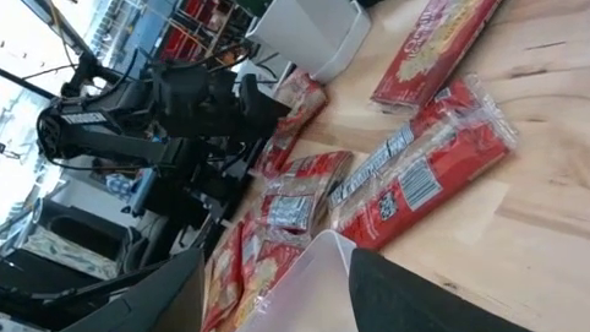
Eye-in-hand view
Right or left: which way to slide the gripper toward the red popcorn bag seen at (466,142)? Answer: right
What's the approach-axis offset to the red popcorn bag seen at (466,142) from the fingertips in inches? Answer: 6.9
